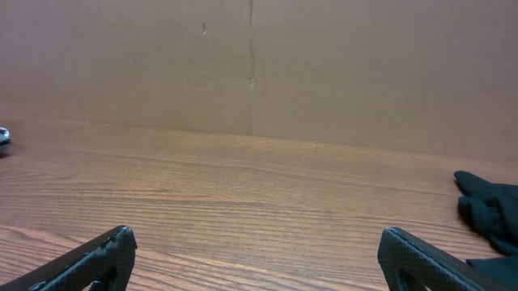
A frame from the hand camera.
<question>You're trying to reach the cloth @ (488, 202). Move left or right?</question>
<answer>Right, no doubt.</answer>
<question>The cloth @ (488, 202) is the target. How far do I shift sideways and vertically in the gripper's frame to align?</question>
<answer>Shift 0.314 meters to the right and 0.147 meters down.</answer>
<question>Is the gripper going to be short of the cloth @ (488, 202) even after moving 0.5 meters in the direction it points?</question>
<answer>No.</answer>
